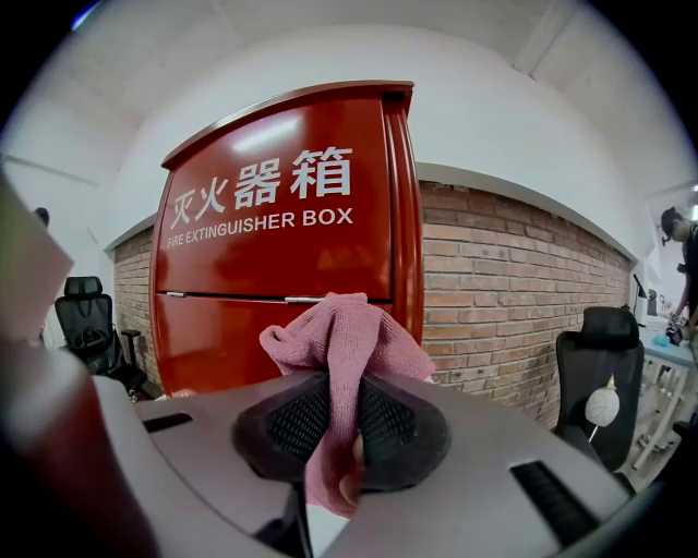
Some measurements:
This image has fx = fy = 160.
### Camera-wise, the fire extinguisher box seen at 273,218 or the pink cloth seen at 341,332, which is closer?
the pink cloth

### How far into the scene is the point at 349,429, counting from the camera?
about 3.5 inches

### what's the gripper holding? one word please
cloth

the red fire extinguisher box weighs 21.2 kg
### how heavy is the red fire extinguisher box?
21.2 kg

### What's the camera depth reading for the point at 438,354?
about 20.0 inches

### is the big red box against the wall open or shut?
shut

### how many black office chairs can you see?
two

